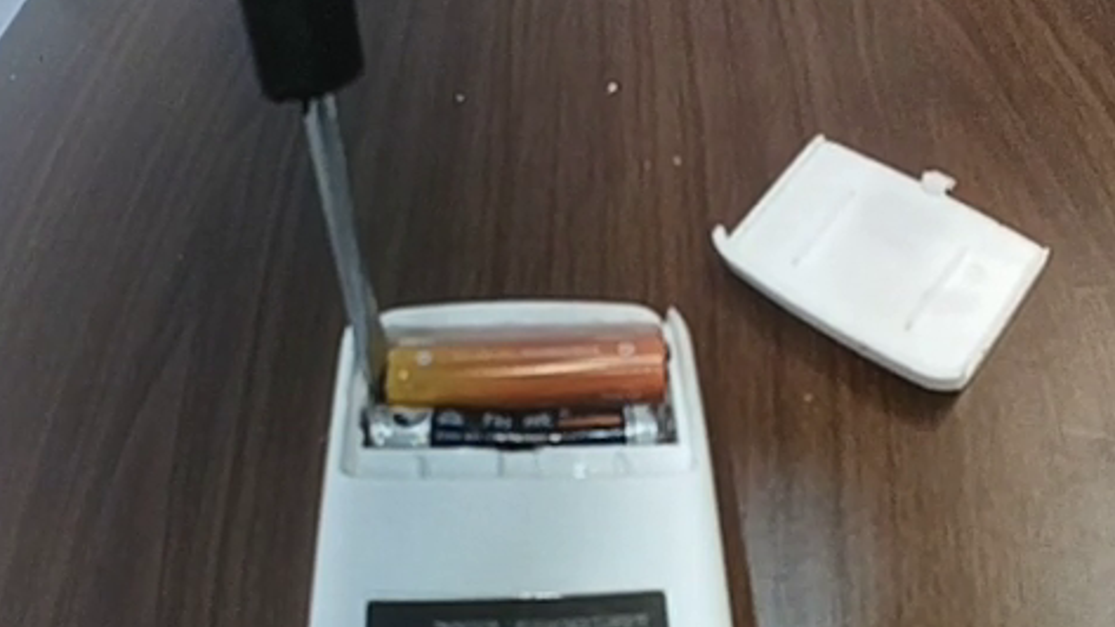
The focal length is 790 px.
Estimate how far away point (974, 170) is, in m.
0.124
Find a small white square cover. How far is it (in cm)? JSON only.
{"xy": [866, 248], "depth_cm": 12.3}
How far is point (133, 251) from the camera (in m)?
0.232
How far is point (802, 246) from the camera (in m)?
0.128
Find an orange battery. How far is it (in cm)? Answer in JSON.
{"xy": [467, 366], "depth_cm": 11.7}
